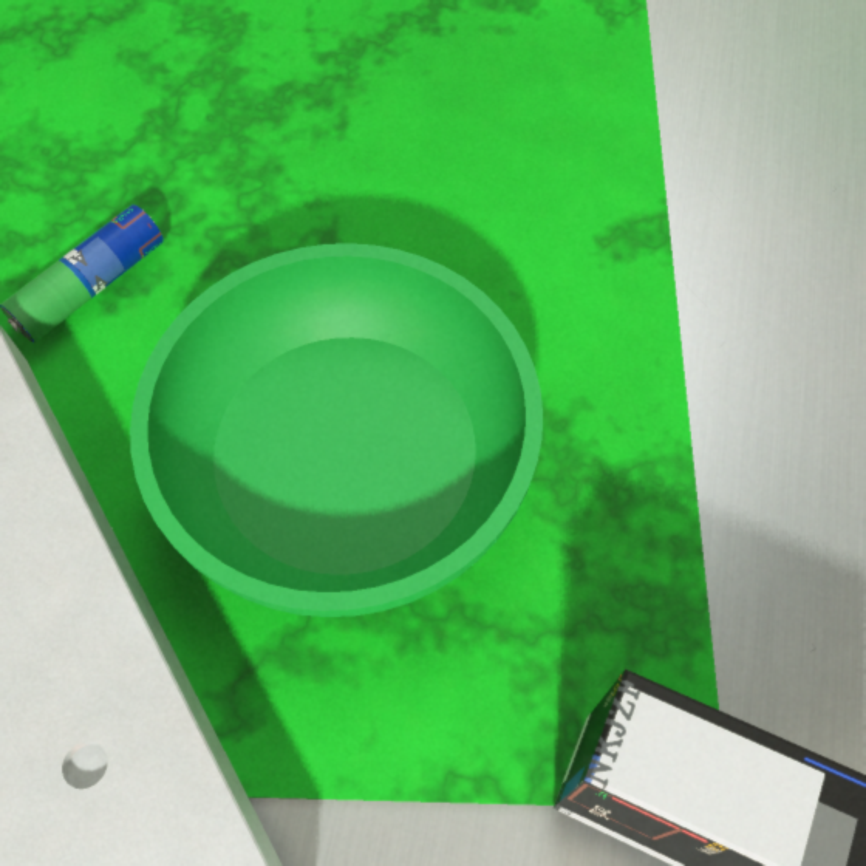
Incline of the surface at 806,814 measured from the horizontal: 0°
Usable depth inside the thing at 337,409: 0.9 in
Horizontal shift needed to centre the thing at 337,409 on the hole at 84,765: 3.9 in
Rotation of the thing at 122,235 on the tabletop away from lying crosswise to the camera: 48°
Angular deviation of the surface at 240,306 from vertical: 14°
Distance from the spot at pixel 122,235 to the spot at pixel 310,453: 3.6 in
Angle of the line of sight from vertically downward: 26°
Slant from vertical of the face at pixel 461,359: 42°
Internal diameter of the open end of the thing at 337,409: 3.7 in
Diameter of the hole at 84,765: 0.4 in
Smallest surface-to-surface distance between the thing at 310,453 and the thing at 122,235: 1.7 in
